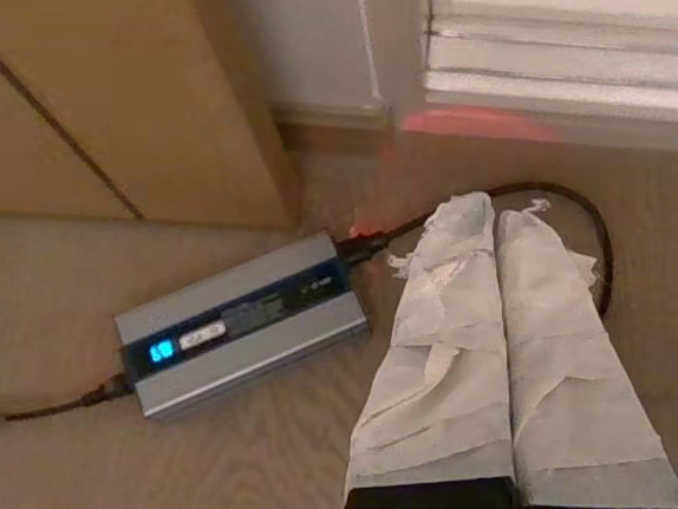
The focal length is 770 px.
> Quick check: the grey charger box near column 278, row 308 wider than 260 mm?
No.
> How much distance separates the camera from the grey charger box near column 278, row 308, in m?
Close to 0.69 m.
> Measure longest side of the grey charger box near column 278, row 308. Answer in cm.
Best guess, 21 cm.
